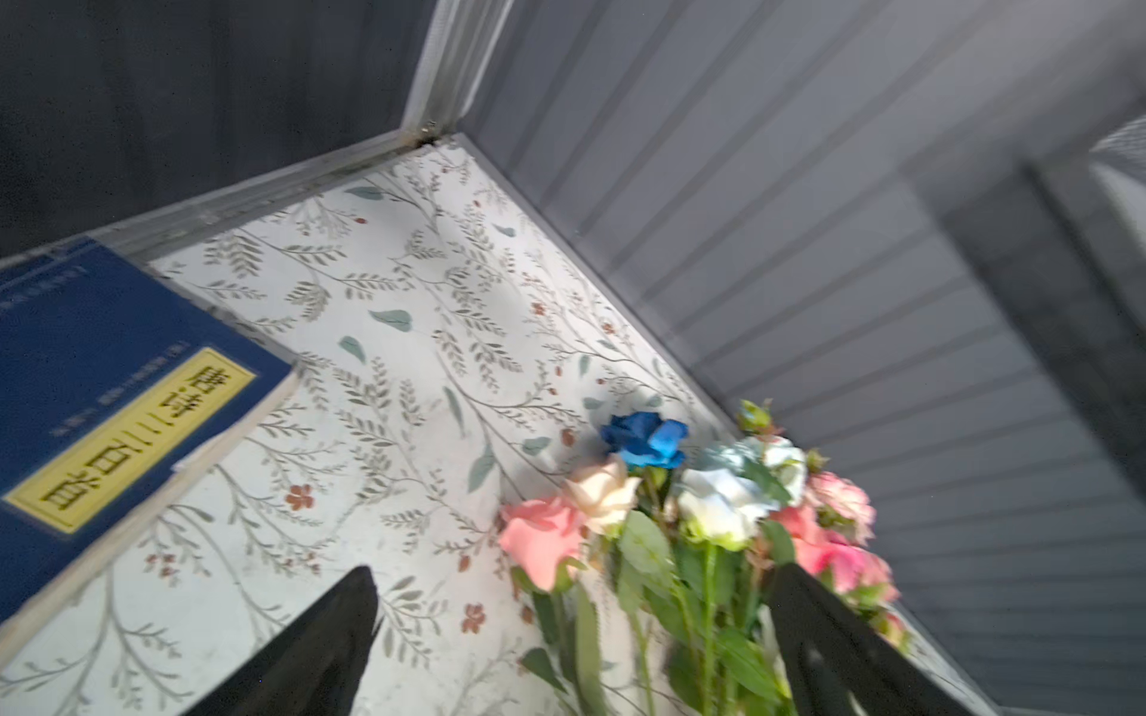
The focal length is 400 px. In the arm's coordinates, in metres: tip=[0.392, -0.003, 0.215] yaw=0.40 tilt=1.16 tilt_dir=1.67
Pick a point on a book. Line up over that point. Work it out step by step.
Book: at (137, 389)
Spot straight below the gripper: (372, 629)
Gap right in the image ≈ -0.140 m
Gap up in the image ≈ 0.094 m
Image right, in the arm's axes = (cos(yaw), sin(yaw)) = (cos(0.40), sin(0.40)) = (0.921, 0.389)
Image up, in the arm's axes = (-sin(yaw), cos(yaw)) = (-0.389, 0.921)
Move = gap right * image right + gap up * image up = -0.140 * (0.921, 0.389) + 0.094 * (-0.389, 0.921) = (-0.166, 0.032) m
Target = tip + move = (0.392, -0.003) + (-0.166, 0.032) = (0.226, 0.029) m
Distance to move = sqrt((-0.166)^2 + 0.032^2) = 0.169 m
Already lined up (within 0.02 m)? 0.169 >= 0.02, so no
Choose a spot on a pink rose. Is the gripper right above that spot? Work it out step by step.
Pink rose: at (543, 523)
Spot straight below the gripper: (372, 629)
Gap right in the image ≈ 0.083 m
Gap up in the image ≈ 0.055 m
Image right, in the arm's axes = (cos(yaw), sin(yaw)) = (cos(0.40), sin(0.40)) = (0.921, 0.389)
Image up, in the arm's axes = (-sin(yaw), cos(yaw)) = (-0.389, 0.921)
Move = gap right * image right + gap up * image up = 0.083 * (0.921, 0.389) + 0.055 * (-0.389, 0.921) = (0.055, 0.083) m
Target = tip + move = (0.392, -0.003) + (0.055, 0.083) = (0.447, 0.080) m
Distance to move = sqrt(0.055^2 + 0.083^2) = 0.100 m
Lined up (within 0.02 m)? 0.100 >= 0.02, so no
